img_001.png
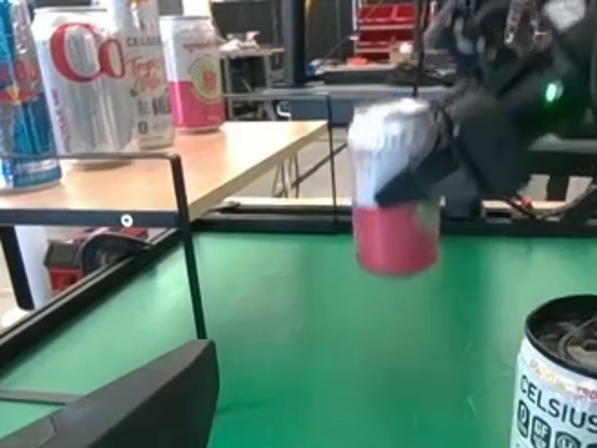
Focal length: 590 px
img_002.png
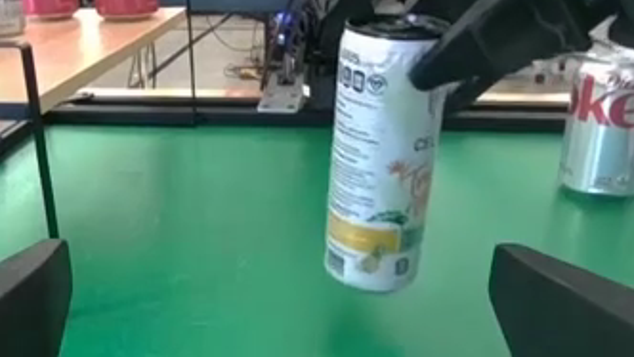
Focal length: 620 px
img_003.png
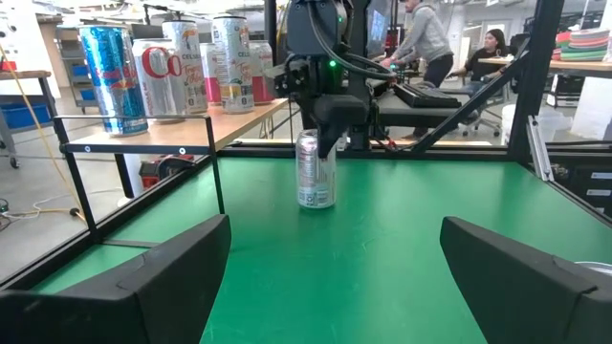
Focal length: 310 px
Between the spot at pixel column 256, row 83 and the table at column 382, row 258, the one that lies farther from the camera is the spot at pixel column 256, row 83.
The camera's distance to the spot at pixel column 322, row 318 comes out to 11.7 inches.
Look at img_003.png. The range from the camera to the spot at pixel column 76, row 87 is 181.4 inches.
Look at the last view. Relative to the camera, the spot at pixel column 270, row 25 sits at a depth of 43.6 inches.
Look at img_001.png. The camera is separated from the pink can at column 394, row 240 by 15.6 inches.
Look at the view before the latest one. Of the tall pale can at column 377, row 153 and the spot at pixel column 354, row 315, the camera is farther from the spot at pixel column 354, row 315.
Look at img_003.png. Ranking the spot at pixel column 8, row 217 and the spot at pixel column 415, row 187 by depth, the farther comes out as the spot at pixel column 8, row 217.
